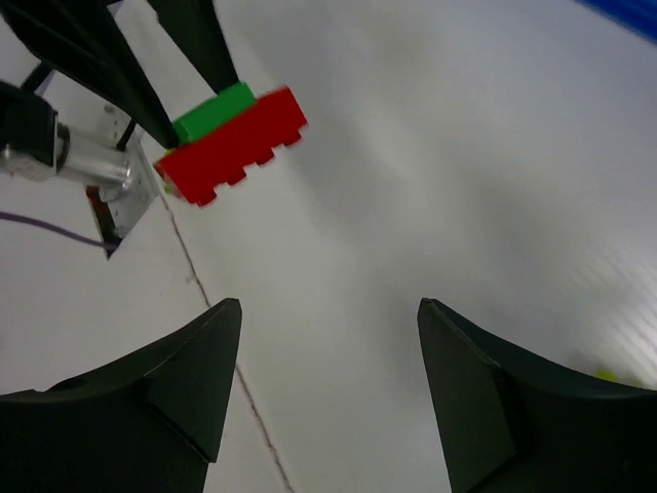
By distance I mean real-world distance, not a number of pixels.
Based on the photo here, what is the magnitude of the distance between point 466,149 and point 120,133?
464mm

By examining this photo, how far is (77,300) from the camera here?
56.7cm

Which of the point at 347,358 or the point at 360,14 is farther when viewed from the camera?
the point at 360,14

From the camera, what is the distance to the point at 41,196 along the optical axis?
67.0 centimetres

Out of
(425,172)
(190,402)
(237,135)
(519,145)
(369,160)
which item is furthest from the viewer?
(369,160)

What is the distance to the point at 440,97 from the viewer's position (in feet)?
1.024

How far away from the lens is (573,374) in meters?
0.080

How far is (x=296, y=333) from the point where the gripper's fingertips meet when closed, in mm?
220

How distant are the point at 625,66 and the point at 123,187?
536 millimetres

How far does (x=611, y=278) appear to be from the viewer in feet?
0.787

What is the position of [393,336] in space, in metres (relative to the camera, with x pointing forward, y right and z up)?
(0.311, 0.044, -0.065)

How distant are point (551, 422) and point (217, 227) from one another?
410 millimetres

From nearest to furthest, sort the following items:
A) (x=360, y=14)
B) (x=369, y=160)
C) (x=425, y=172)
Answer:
(x=425, y=172) < (x=369, y=160) < (x=360, y=14)

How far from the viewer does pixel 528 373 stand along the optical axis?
7.9 centimetres

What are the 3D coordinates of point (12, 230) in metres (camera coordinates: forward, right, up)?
(0.719, -0.582, 0.038)

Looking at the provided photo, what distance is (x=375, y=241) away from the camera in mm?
329

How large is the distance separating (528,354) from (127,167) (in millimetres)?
548

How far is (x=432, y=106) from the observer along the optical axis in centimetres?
31.5

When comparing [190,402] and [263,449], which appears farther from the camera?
[263,449]

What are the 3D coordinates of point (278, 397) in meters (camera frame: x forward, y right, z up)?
(0.363, -0.052, -0.132)

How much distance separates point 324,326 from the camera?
0.346m

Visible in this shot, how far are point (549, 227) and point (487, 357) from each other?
20.6 cm

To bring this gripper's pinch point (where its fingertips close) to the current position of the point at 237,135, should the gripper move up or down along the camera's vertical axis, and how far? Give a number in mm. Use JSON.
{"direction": "up", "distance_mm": 69}

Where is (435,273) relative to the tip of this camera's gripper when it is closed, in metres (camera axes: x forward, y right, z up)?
(0.150, 0.076, 0.005)

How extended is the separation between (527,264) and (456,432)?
7.44 inches

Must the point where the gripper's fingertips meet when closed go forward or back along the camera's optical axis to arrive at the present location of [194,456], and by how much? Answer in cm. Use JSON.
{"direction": "back", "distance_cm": 4.8}

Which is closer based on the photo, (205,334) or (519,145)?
(205,334)
